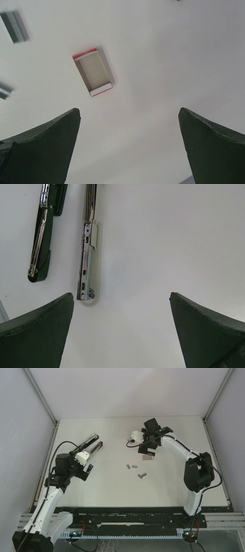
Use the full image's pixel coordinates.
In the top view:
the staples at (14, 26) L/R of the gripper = left
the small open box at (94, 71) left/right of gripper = left
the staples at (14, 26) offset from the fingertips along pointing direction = 4.1 in
